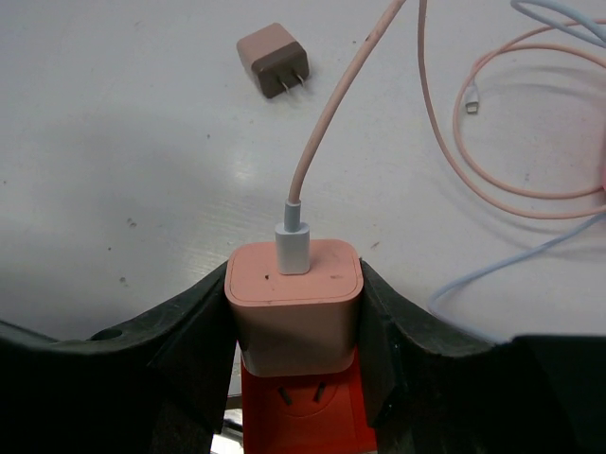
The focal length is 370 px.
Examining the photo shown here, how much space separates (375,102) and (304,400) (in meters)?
0.206

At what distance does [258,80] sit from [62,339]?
0.207m

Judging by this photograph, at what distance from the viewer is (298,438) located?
0.413 ft

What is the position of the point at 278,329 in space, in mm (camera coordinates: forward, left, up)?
(112, 10, -32)

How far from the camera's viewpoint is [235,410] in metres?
0.190

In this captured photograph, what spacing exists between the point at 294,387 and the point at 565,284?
0.530 ft

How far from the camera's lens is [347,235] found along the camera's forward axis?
0.734 ft

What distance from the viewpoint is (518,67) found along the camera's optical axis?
0.874ft

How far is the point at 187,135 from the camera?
0.267 metres

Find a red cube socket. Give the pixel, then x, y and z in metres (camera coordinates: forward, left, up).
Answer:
(303, 411), at (0.130, 0.002, -0.066)

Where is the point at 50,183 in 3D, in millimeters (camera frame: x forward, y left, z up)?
(260, 184, 30)

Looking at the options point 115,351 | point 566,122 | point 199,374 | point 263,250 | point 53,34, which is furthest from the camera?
point 53,34

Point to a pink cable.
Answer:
[327,116]

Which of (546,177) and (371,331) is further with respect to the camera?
(546,177)

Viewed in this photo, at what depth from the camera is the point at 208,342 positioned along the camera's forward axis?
9.9 cm

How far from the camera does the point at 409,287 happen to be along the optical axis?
207 millimetres

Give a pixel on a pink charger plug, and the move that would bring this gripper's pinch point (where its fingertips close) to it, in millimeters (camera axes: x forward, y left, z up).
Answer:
(294, 306), offset (-42, -1, -5)

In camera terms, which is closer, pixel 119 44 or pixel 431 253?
pixel 431 253

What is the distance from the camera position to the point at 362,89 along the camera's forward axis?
0.887 ft

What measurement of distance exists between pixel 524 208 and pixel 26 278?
31.0 cm
